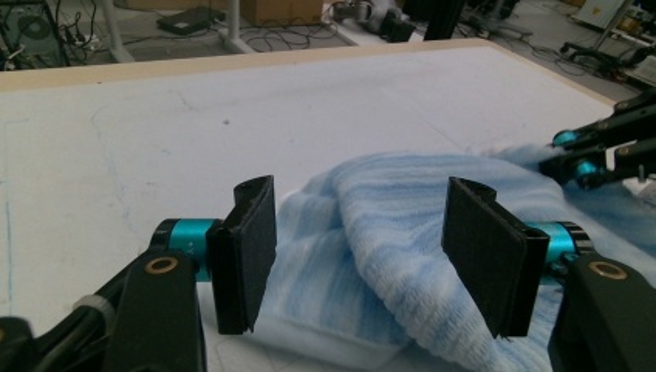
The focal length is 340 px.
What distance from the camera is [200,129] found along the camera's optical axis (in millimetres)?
270

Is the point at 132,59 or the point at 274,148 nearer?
the point at 274,148

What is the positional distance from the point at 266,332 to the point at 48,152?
193 millimetres

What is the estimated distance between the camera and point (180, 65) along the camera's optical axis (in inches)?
14.10

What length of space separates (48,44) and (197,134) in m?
1.361

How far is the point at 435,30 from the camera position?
1376 millimetres

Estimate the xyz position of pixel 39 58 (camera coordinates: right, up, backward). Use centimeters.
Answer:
(-103.2, 45.4, -119.4)

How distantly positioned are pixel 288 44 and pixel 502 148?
1.946 meters

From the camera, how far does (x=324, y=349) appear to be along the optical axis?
158 mm

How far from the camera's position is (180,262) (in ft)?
0.213

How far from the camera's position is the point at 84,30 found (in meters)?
1.643

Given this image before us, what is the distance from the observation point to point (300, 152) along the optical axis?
0.270 metres

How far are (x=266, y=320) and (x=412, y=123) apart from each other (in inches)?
9.69

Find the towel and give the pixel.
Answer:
[387, 225]

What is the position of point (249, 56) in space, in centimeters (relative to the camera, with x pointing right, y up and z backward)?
(-9.6, 16.0, -41.8)

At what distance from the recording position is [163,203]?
0.682 ft

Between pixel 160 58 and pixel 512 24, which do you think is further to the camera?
pixel 512 24

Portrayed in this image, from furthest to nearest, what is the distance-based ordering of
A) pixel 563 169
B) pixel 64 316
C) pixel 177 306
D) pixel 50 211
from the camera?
pixel 563 169
pixel 50 211
pixel 64 316
pixel 177 306
